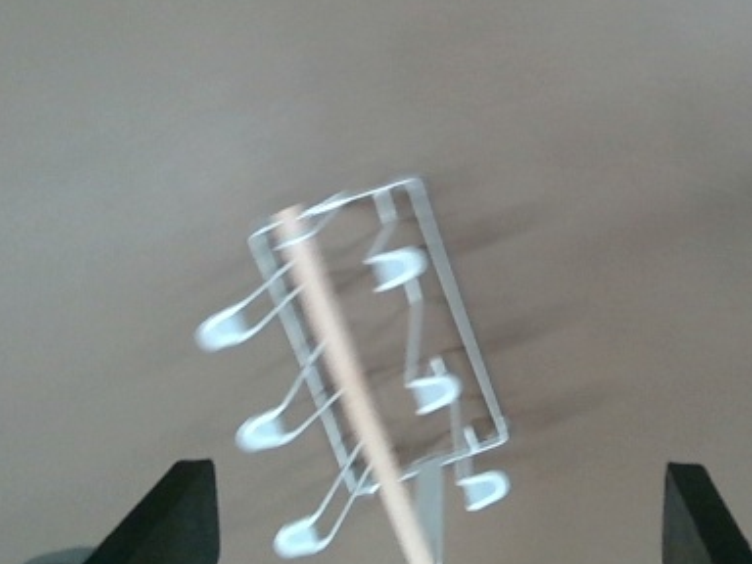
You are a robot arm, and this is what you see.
Which side would I find the rack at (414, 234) on relative to my fingers, left or right?
Answer: I'm going with left.
I need to line up with the wooden rod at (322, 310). How far sideways, in inches? Round it.
Answer: I'd say 3 inches left.
As seen by the hand camera, should the hand move up or down to line up on the rack?
Answer: Direction: up.
How much further along its pointing direction must the tool tip go to reach the level of the rack, in inches? Round it.
Answer: 17 inches.
